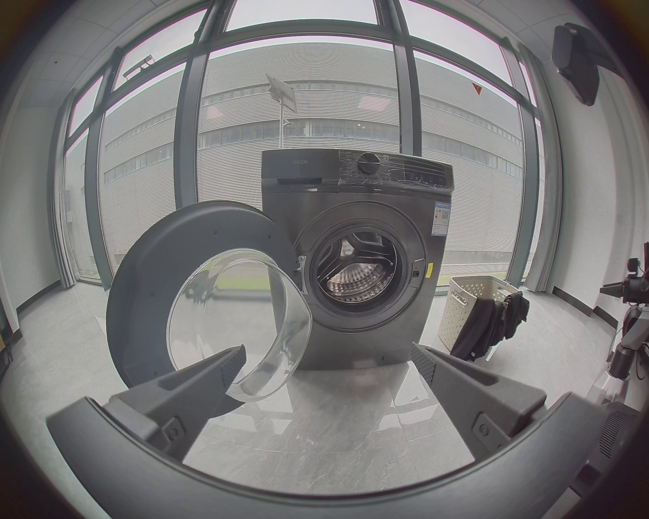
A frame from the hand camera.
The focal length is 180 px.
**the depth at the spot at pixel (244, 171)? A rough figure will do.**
The depth is 102 centimetres.

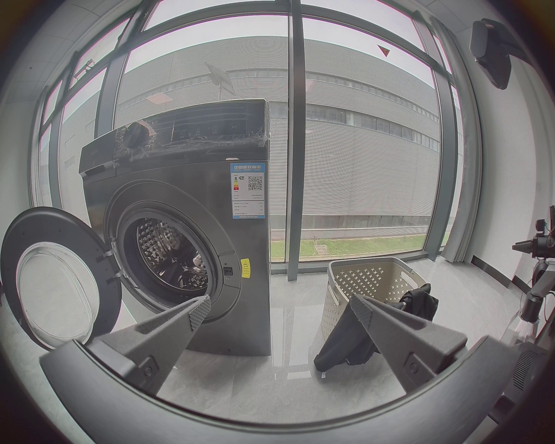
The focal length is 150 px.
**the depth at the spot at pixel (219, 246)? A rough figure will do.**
The depth is 33 centimetres.

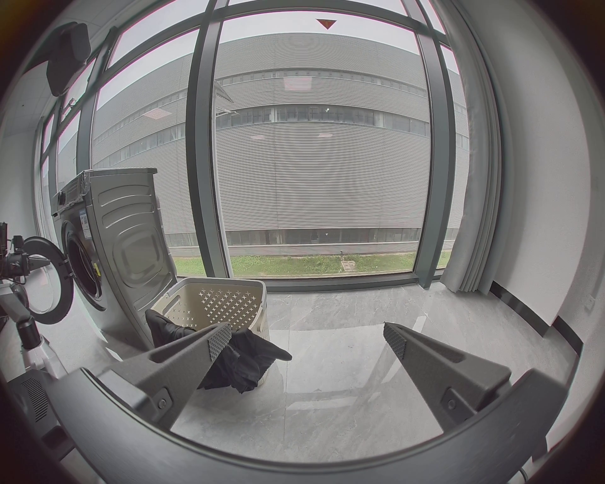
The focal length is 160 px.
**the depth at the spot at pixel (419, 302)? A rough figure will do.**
The depth is 91 centimetres.

